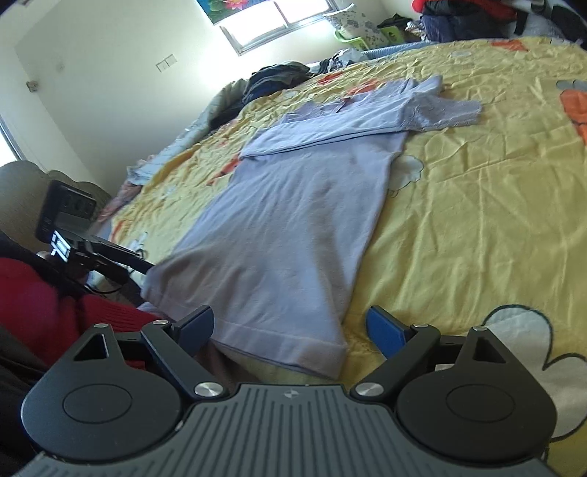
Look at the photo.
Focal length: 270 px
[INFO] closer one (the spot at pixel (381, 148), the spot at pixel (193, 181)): The spot at pixel (381, 148)
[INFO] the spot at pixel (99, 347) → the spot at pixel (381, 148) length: 289 millimeters
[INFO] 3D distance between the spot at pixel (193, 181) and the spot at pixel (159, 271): 334 millimeters
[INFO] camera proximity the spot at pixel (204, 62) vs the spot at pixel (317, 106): The spot at pixel (317, 106)
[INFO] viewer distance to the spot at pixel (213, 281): 250 millimeters
